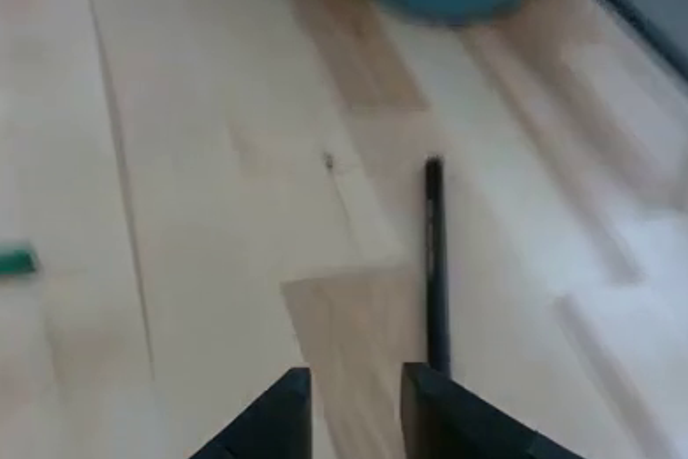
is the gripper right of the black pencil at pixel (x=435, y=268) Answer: no
